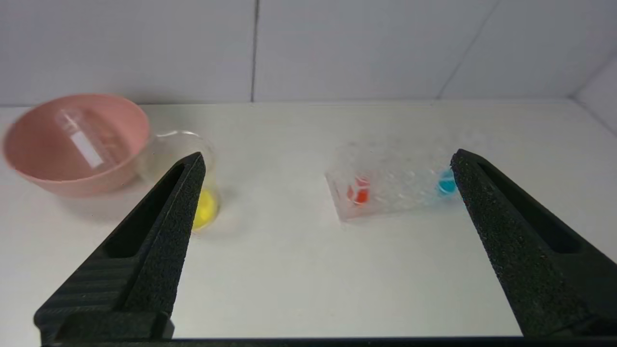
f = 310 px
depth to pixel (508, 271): 86 millimeters
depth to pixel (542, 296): 73 millimeters
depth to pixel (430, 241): 448 millimeters
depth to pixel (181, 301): 347 millimeters
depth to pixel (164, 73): 476 millimeters
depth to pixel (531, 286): 76 millimeters
